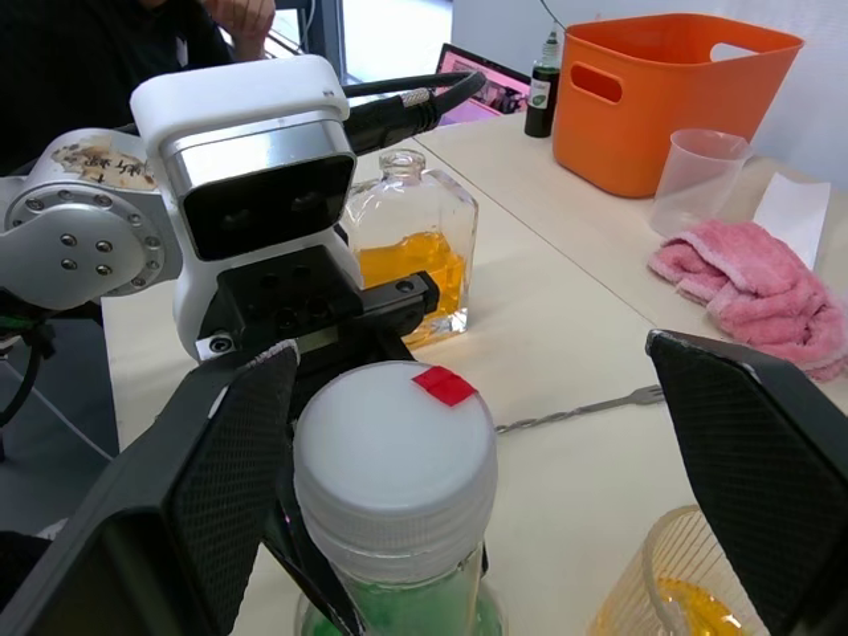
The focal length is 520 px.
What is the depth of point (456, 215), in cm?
33.6
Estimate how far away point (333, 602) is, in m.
0.115
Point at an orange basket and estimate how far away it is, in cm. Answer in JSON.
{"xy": [640, 80], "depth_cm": 50.2}
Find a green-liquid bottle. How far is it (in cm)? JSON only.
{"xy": [546, 69], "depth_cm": 65.8}
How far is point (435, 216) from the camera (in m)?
0.333
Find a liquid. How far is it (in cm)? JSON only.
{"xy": [425, 251], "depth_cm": 34.0}
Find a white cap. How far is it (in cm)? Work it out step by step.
Position in the image: (395, 467)
Edge pixels: (395, 362), (395, 581)
Size in pixels = 581 − 362 = 219 px
Real size ≈ 4.0 cm
Distance from the camera = focal length × real size / size in pixels = 520 × 4.0 / 219 = 9.5 cm
